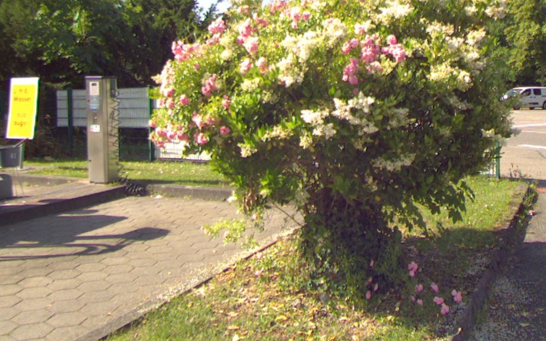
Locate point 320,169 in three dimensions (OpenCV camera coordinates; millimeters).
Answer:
(337, -9, 4351)

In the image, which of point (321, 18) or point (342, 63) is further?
point (321, 18)

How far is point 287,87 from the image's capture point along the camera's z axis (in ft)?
10.9

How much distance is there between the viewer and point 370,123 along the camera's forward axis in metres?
3.30

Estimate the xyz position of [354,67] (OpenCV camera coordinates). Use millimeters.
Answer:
(449, -545, 3359)

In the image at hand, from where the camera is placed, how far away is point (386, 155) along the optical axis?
11.7 ft

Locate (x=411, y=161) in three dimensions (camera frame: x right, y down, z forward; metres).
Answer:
(0.84, -0.06, 3.72)

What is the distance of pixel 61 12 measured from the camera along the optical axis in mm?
17139

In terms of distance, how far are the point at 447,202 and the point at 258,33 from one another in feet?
14.0

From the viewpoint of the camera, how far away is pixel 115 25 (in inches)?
729

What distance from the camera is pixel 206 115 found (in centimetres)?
354

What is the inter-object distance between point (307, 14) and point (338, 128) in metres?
0.91

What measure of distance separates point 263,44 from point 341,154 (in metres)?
0.79

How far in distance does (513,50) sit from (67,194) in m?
55.2

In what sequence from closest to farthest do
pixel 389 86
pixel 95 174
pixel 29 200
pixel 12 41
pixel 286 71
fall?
1. pixel 286 71
2. pixel 389 86
3. pixel 29 200
4. pixel 95 174
5. pixel 12 41

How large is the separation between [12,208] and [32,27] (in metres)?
10.5

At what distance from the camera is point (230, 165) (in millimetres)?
3635

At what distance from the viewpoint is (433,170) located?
152 inches

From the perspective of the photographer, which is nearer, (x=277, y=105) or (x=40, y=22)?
(x=277, y=105)

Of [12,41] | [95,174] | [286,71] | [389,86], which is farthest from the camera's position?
[12,41]

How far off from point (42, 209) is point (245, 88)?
4572 mm

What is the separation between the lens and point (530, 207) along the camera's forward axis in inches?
287

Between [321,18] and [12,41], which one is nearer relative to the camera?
[321,18]
